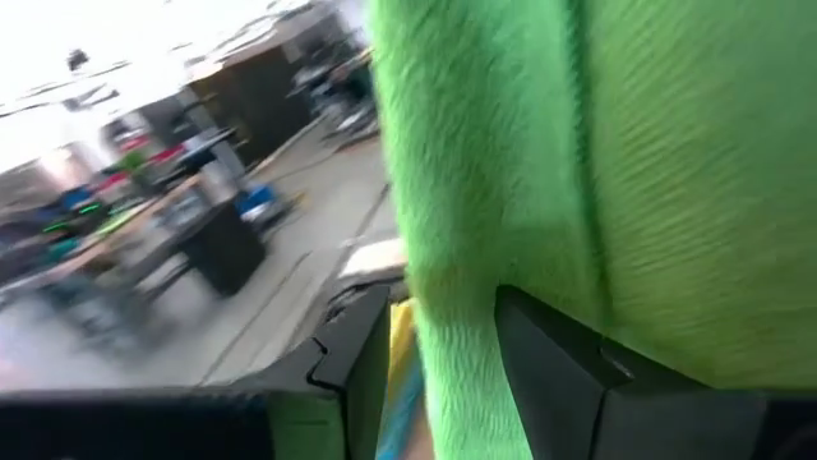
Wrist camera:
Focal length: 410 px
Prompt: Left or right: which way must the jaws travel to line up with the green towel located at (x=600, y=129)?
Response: My answer: right.

